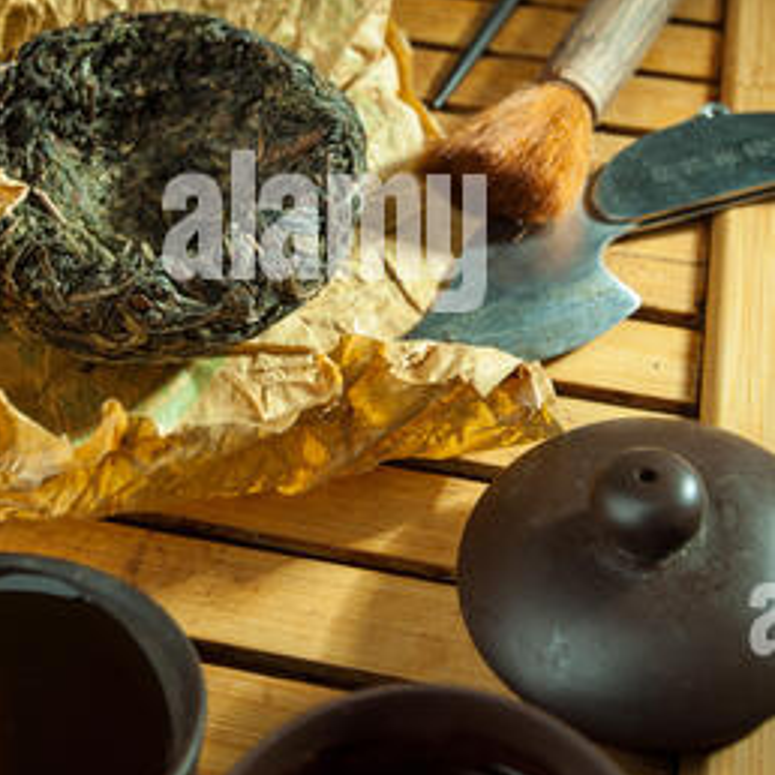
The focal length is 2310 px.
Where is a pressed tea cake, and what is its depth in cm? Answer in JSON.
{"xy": [124, 172], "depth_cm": 60.1}
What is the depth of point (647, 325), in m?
0.597
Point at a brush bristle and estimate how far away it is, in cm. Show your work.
Pixel: (524, 151)
Edges: (422, 169), (590, 133)
Size in pixels = √((590 − 422)² + (169 − 133)²) = 172 px
Real size ≈ 4.6 cm
Distance from the camera = focal length × real size ÷ size in pixels = 2310 × 4.6 ÷ 172 = 61.8 cm
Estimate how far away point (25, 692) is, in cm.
47.9
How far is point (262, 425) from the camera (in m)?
0.544
